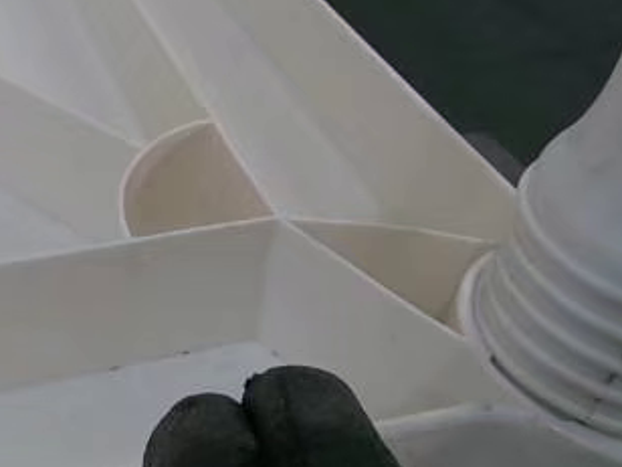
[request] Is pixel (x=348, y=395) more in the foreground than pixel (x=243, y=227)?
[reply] yes
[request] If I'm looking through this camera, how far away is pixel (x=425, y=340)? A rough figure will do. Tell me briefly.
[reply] It's roughly 191 millimetres from the lens.
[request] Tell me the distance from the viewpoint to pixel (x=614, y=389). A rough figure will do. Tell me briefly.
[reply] 163 millimetres.
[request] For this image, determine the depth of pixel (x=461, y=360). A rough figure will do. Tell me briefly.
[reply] That's 185 millimetres.
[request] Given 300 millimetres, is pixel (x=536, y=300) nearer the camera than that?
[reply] yes
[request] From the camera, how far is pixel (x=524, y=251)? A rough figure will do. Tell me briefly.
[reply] Estimated at 178 millimetres.
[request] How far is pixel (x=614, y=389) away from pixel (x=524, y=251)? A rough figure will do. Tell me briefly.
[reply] About 33 millimetres apart.
